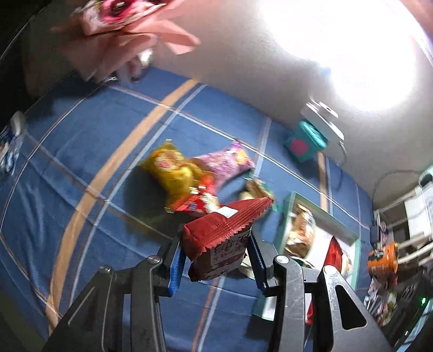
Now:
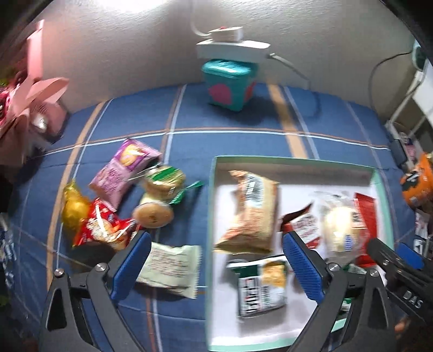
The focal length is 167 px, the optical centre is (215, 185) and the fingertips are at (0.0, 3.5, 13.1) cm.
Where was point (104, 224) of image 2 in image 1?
[216, 203]
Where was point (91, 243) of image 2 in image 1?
[196, 214]
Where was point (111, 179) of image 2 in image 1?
[224, 168]
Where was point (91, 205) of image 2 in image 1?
[195, 178]
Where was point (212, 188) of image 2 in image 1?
[291, 210]
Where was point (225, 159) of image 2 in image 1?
[298, 197]
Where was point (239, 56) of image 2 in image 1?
[325, 133]
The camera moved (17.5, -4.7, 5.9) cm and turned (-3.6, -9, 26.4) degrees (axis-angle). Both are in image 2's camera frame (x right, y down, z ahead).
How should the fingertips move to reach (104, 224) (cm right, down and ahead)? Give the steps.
In image 1: (216, 203)
Lens distortion: too large to triangulate
Estimated depth ≈ 16.2 cm
Right of the camera ≈ -13.3 cm
Down from the camera ≈ 4.6 cm
From the fingertips = (right, down, depth) − fingertips = (-13.3, 4.6, 16.2) − (0.0, 3.5, 13.1) = (-13.3, 1.1, 3.1) cm
Would the fingertips close on that exact spot? no
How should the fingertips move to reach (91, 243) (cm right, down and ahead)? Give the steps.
In image 1: (196, 214)
Lens distortion: too large to triangulate
Estimated depth ≈ 15.3 cm
Right of the camera ≈ -15.3 cm
Down from the camera ≈ 7.1 cm
From the fingertips = (right, down, depth) − fingertips = (-15.3, 7.1, 15.3) − (0.0, 3.5, 13.1) = (-15.3, 3.6, 2.2) cm
Would the fingertips close on that exact spot? no
